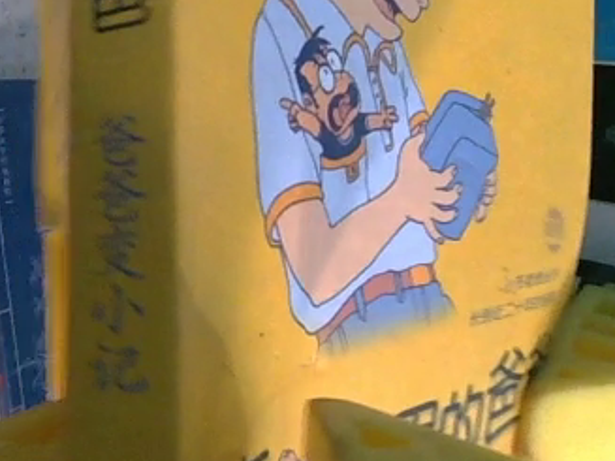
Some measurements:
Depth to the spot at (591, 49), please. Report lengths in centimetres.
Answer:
17.9 cm
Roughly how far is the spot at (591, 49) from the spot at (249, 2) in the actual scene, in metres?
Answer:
0.117 m
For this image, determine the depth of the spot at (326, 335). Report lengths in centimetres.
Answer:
10.5 cm
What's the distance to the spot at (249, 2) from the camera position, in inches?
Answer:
3.5 in
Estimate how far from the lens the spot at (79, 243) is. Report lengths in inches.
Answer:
2.8 in
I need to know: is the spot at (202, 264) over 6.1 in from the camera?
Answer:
no
